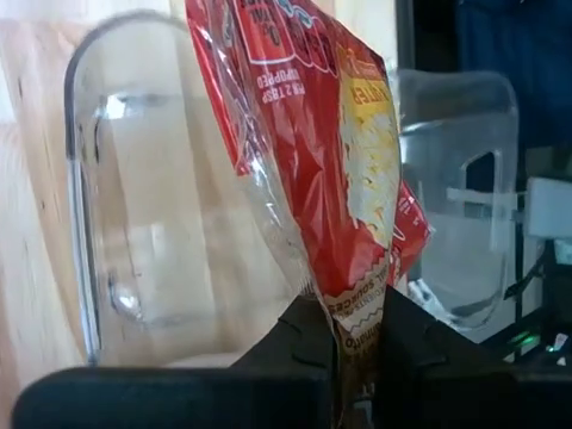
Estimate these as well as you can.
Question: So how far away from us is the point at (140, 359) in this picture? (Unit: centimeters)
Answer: About 24.9 cm from the camera.

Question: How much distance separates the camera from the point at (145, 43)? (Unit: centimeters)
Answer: Around 22.9 cm.

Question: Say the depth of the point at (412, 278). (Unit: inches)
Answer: Depth: 14.2 in.

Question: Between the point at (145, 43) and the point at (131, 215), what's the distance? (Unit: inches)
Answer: The distance is about 4.0 in.

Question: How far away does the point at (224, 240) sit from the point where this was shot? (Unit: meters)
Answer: Approximately 0.267 m.

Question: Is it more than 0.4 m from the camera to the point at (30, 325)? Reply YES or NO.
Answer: NO

